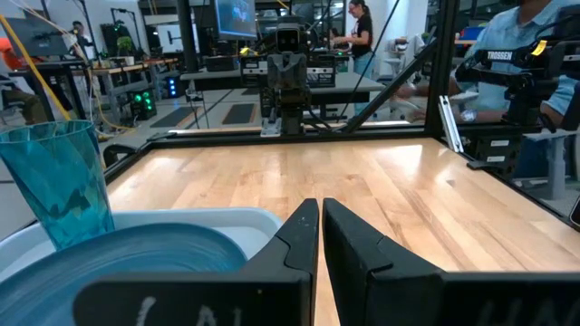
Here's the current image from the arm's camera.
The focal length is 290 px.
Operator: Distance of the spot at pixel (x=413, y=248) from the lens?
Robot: 0.36 metres
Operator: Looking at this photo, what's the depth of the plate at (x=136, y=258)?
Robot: 0.35 metres
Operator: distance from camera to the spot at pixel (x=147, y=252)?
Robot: 0.35 metres
